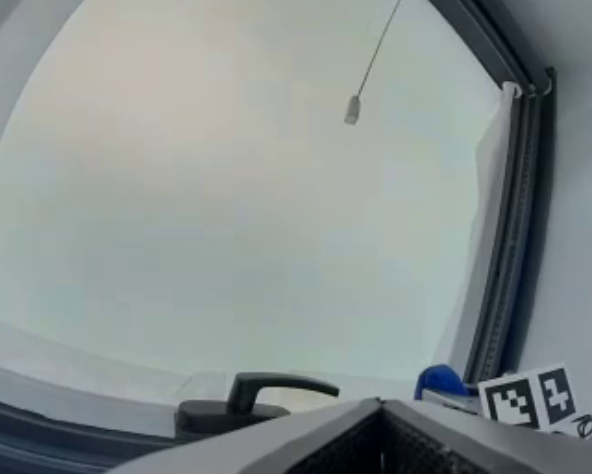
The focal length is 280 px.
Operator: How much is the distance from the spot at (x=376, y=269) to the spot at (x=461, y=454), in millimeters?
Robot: 317 millimeters.
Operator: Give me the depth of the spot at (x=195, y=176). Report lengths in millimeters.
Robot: 283 millimeters.
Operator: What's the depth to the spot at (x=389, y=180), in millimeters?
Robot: 369 millimeters.
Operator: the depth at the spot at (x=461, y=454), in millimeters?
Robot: 51 millimeters.
